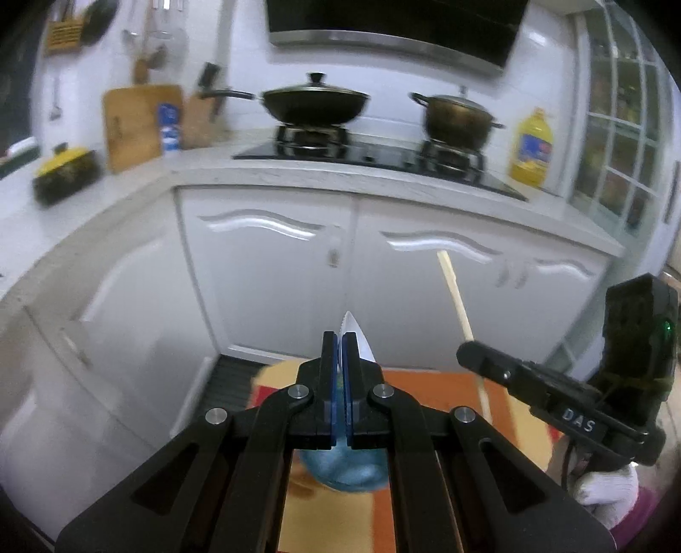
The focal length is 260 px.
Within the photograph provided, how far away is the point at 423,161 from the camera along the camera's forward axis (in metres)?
0.65

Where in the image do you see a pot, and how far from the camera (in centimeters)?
(458, 119), 58.0 centimeters

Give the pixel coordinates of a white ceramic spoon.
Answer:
[360, 340]

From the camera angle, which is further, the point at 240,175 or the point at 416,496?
the point at 240,175

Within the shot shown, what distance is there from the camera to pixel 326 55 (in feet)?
2.46

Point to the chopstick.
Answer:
(456, 298)

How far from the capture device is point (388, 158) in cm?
61.3

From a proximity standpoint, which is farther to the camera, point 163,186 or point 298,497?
point 163,186

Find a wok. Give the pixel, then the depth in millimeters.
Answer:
(315,102), 562 millimeters

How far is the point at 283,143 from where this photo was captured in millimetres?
732

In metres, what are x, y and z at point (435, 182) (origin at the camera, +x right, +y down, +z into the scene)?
(0.206, -0.201, 0.495)

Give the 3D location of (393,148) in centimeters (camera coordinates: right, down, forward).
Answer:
(20.1, -45.6, 82.5)

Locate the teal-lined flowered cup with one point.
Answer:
(346, 470)

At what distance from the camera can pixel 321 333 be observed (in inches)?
30.84

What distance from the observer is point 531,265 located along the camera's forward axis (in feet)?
1.87

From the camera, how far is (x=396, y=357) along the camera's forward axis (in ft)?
2.69

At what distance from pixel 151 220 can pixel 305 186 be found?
36.1 cm

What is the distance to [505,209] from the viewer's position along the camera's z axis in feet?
1.56

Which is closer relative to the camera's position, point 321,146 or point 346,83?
point 321,146

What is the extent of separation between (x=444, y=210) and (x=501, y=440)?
21.32 inches

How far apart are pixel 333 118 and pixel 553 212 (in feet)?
2.21

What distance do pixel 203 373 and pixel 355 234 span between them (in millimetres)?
699
